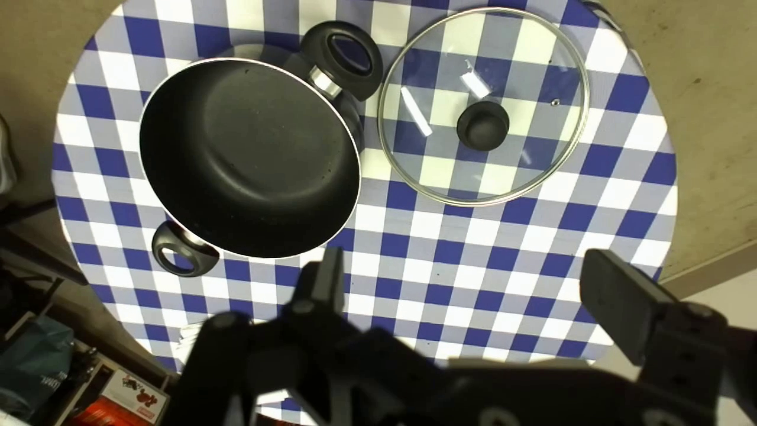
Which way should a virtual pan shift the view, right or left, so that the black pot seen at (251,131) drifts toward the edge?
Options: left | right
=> right
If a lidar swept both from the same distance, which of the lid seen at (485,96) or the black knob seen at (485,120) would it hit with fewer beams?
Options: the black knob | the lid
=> the black knob
